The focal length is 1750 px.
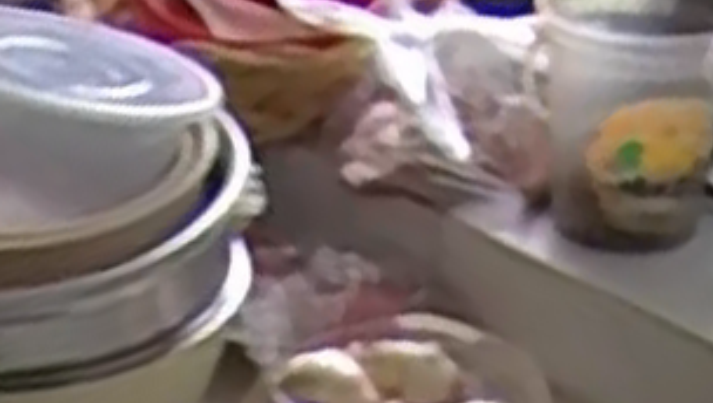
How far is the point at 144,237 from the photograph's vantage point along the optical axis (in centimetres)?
88.4

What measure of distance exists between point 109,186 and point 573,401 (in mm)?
273

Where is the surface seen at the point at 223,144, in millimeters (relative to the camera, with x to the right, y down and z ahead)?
(-71, -31, 932)

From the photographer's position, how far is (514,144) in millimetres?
1055

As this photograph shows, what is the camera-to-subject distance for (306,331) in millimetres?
1016

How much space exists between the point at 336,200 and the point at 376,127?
0.168ft

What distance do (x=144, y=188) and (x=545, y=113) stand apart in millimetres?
254

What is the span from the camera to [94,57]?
949 mm

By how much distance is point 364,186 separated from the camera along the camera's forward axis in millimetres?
1064

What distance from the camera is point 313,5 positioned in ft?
3.678

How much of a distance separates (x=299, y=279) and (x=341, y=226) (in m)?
0.078

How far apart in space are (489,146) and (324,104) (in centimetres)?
11.4

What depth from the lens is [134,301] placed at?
0.878m

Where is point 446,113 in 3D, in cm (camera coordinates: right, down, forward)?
(5.1, -5.0, 99.6)

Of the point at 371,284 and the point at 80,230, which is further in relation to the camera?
the point at 371,284

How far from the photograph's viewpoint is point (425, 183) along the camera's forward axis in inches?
42.16

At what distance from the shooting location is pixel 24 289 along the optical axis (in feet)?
2.798

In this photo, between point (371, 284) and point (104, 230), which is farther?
point (371, 284)

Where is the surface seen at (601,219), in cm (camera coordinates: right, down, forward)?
(14.0, 1.0, 102.0)

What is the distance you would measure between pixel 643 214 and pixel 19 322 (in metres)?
0.370
